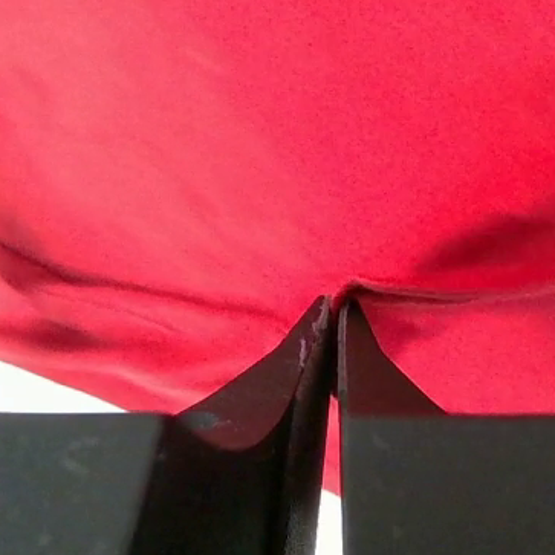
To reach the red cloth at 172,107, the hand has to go left.
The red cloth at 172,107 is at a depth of 23 cm.
